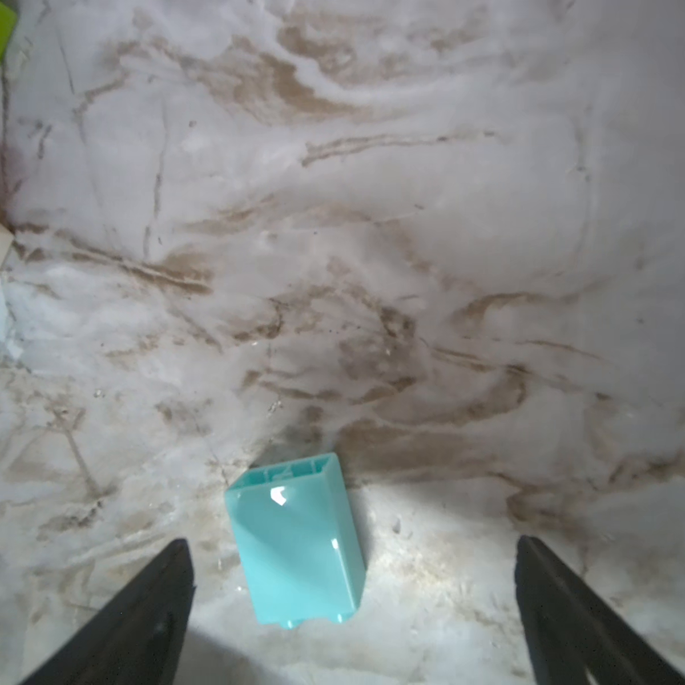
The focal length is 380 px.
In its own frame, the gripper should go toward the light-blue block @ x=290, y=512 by 2 cm to the left and 0 cm up.
